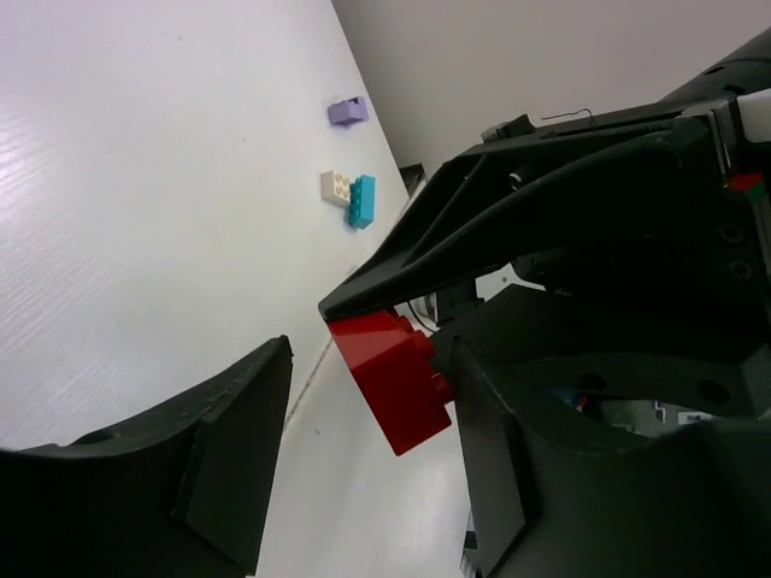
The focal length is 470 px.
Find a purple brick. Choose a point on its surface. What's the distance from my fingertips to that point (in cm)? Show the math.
Where the fingertips would meet: pixel (368, 348), depth ≈ 14.9 cm
Purple brick: pixel (346, 113), depth ≈ 60.1 cm
Forward = object depth - fingertip depth = 60.1 - 14.9 = 45.2 cm
Right of the fingertips ≈ -4.9 cm
Down from the fingertips ≈ -24.3 cm
Straight-line distance = √(forward² + right² + down²) = √(45.2² + (-4.9)² + (-24.3)²) = 51.6 cm
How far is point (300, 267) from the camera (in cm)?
51.9
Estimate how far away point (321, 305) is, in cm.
17.0
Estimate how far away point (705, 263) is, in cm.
12.0
